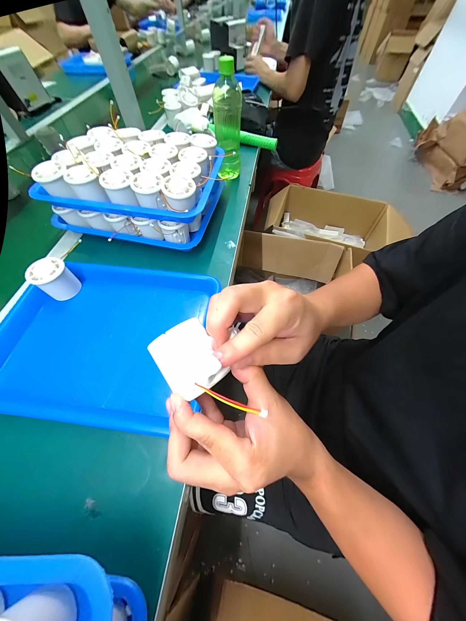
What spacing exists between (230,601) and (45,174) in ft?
3.143

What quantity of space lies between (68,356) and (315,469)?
0.379 meters

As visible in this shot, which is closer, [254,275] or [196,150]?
[196,150]

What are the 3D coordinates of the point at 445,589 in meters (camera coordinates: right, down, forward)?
(0.184, 0.242, 0.181)

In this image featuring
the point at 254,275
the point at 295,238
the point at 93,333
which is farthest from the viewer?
the point at 254,275

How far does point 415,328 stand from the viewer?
24.4 cm

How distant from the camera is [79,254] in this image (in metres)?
0.435

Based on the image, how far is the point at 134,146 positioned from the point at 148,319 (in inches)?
13.68

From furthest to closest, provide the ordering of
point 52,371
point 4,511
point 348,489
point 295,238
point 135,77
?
point 135,77 > point 295,238 > point 52,371 > point 4,511 > point 348,489

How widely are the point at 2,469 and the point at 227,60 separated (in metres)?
0.753

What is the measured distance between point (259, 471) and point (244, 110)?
3.165 ft

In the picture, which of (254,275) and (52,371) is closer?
(52,371)

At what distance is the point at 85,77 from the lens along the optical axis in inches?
45.88

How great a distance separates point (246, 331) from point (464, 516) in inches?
10.16

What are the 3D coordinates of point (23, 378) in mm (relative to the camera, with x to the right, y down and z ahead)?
(-305, 99, 303)

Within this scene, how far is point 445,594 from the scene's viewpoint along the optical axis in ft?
0.588

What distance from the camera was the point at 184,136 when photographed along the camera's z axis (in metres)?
0.439

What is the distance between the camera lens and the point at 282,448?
0.166 m

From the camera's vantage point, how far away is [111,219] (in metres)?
0.411

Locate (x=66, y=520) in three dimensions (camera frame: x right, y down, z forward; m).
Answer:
(-0.187, 0.235, 0.234)

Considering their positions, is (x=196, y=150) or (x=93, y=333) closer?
(x=93, y=333)

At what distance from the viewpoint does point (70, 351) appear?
0.344 metres

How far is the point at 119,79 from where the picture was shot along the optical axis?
516 millimetres
